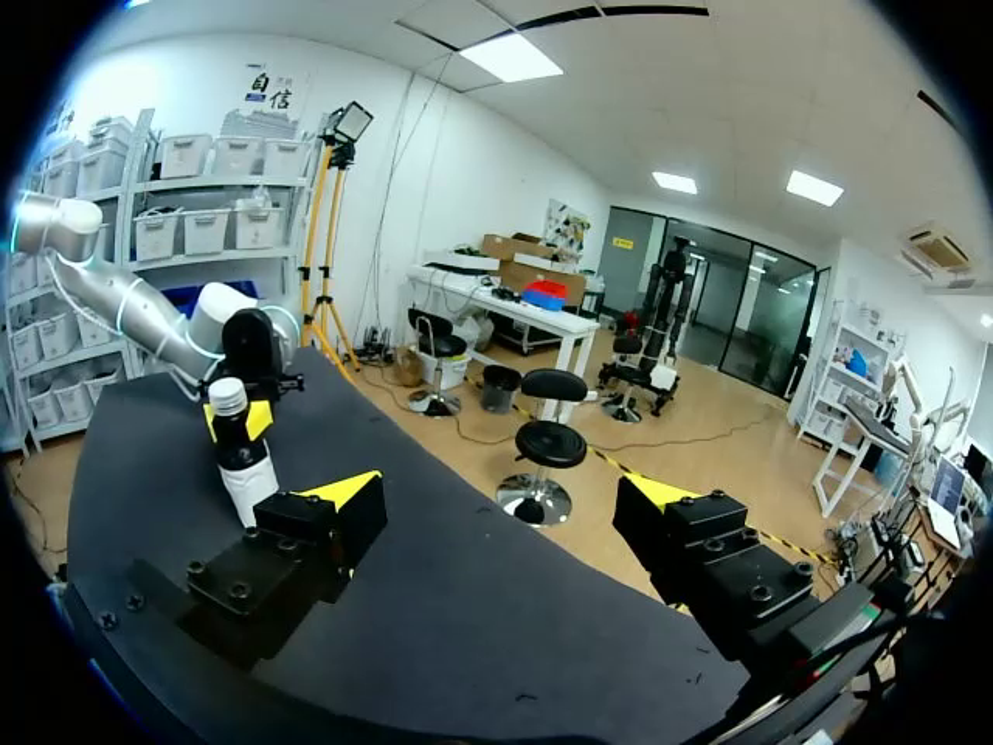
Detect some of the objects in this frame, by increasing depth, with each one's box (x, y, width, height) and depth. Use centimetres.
white storage bin: [264, 138, 43, 40]; 115.9 cm
white storage bin: [234, 208, 48, 42]; 118.3 cm
yellow tripod: [299, 144, 61, 239]; 197.9 cm
black trash can: [481, 365, 40, 49]; 213.5 cm
white table: [407, 265, 192, 159]; 260.0 cm

